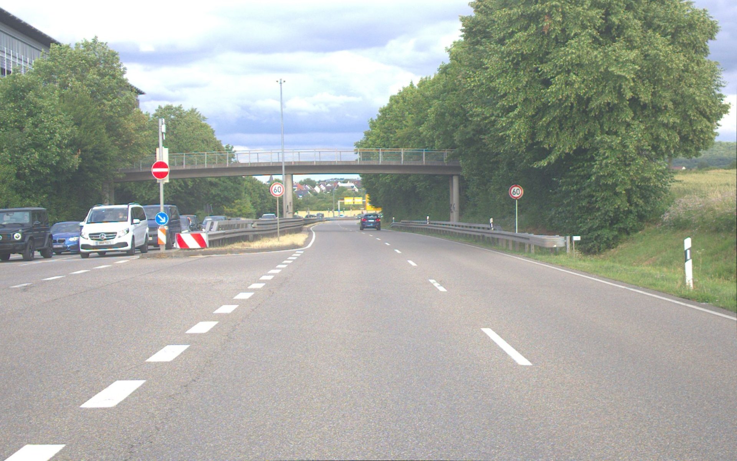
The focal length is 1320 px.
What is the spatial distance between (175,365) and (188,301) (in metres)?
8.71

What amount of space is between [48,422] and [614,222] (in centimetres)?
3987

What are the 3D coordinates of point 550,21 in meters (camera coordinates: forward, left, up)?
(47.95, -6.71, 7.38)

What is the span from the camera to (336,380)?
11.7 meters

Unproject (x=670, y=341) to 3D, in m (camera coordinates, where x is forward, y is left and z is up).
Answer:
(15.50, -3.59, -1.35)

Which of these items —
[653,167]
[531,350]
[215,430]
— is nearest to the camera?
[215,430]

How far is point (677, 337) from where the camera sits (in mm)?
15940

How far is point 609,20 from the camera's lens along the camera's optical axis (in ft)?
152

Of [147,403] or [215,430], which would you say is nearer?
[215,430]

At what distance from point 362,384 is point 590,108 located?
36.6 metres

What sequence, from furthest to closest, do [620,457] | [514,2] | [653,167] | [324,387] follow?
[514,2], [653,167], [324,387], [620,457]

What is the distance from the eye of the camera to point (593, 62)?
46.3 m

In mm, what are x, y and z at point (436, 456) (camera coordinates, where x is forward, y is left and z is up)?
(8157, -438, -1420)

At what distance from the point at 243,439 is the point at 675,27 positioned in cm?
4222

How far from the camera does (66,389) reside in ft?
36.6

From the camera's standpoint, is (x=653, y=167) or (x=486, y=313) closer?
(x=486, y=313)

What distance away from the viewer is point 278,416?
9699 millimetres

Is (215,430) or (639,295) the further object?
(639,295)

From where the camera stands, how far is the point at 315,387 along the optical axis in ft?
37.5

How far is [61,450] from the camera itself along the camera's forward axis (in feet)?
27.2

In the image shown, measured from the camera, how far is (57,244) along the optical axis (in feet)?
165

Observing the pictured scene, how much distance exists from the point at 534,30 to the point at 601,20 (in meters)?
2.68

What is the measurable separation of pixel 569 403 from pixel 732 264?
24238 millimetres
